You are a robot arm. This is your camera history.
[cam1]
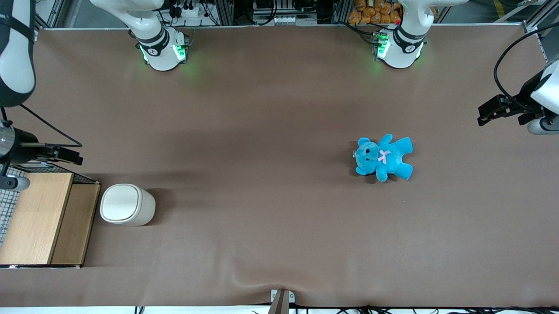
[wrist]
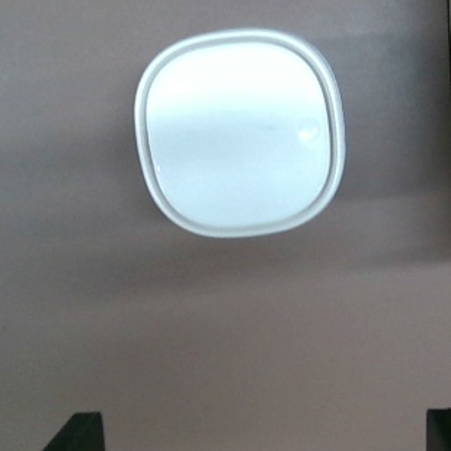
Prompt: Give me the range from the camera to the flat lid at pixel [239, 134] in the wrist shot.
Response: That's 0.357 metres.

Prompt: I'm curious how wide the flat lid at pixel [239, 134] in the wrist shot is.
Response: The flat lid at pixel [239, 134] in the wrist shot: about 0.131 metres.

